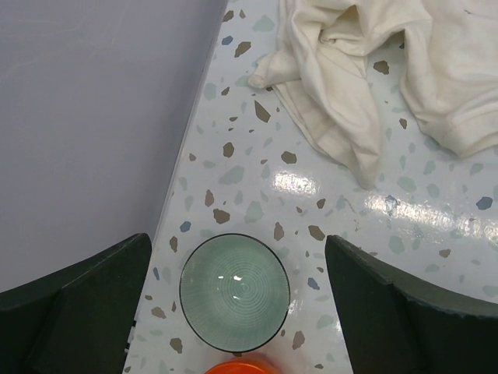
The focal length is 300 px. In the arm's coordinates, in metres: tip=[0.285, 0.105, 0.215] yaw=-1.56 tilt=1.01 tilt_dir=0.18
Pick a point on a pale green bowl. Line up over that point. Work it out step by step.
Pale green bowl: at (234, 282)
Going straight down, the gripper lands at: (290, 236)
Gap right in the image ≈ -0.062 m
Gap up in the image ≈ -0.051 m
Image right, in the arm's axes = (cos(yaw), sin(yaw)) = (cos(-1.56), sin(-1.56)) = (0.011, -1.000)
Image up, in the arm's axes = (-sin(yaw), cos(yaw)) = (1.000, 0.011)
Move = gap right × image right + gap up × image up = -0.062 × (0.011, -1.000) + (-0.051) × (1.000, 0.011) = (-0.052, 0.061) m
Goal = tip + move = (0.285, 0.105) + (-0.052, 0.061) = (0.233, 0.166) m
Distance to move = √((-0.052)² + 0.061²) = 0.080 m
Already lined up (within 0.02 m)? 0.080 ≥ 0.02, so no
